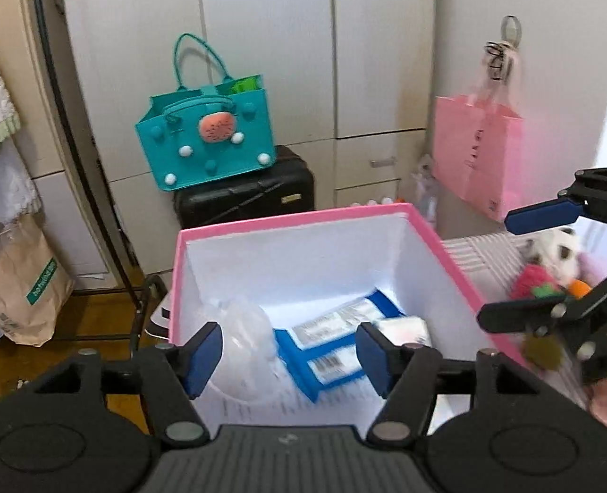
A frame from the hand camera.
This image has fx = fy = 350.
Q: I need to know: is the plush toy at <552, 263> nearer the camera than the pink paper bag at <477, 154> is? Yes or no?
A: yes
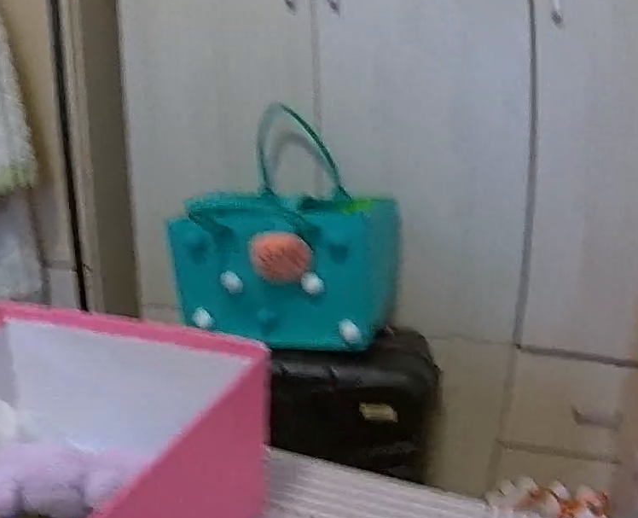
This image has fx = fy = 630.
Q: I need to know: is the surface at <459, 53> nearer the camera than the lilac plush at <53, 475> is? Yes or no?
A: no
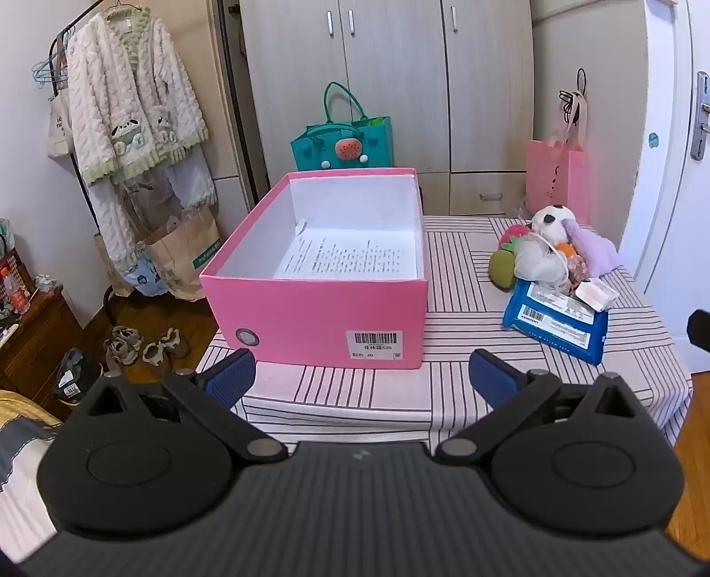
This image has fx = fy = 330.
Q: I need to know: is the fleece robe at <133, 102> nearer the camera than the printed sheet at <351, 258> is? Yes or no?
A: no
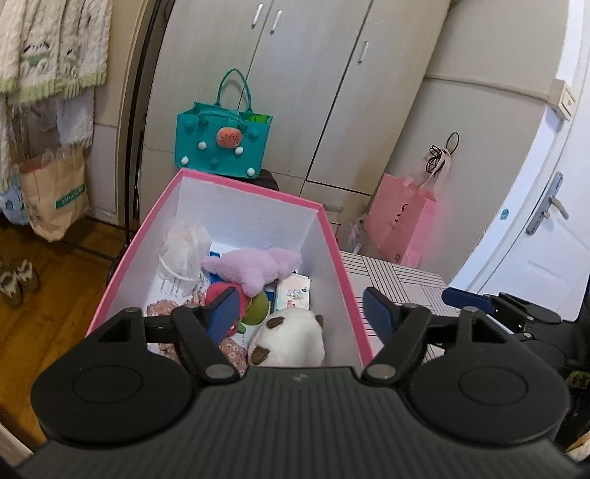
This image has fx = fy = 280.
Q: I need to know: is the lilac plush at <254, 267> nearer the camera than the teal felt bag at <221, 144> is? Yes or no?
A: yes
